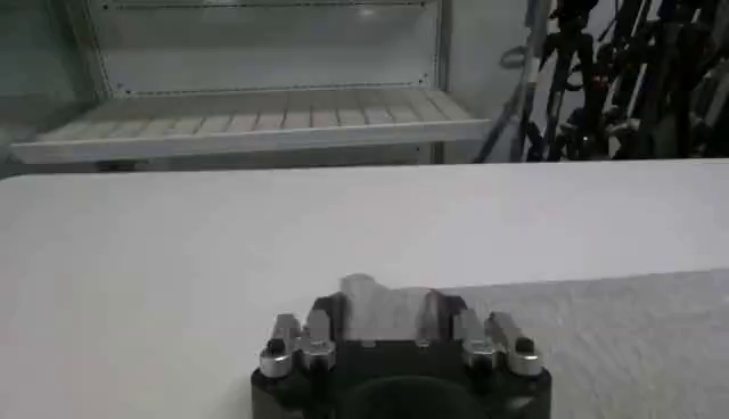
Which of the point at x=668, y=298 or the point at x=583, y=98 is the shorter distance from the camera?

The point at x=668, y=298, it seems.

How far into the scene is the point at x=236, y=300, counting from the camera in cm?

About 24 centimetres.

How much distance separates the camera from the point at x=663, y=257 in cm?

28 centimetres, roughly.

Which is closer: the point at x=456, y=281, the point at x=269, y=74?

The point at x=456, y=281, I think.

What distance is there between the point at x=583, y=98 and the point at x=236, y=300 in cm?

Close to 90 centimetres.

The point at x=482, y=173 closer than 20 centimetres to the lens?

no

how far apart the point at x=663, y=257 and the point at x=456, y=281
[cm]

Somewhere around 16 centimetres.

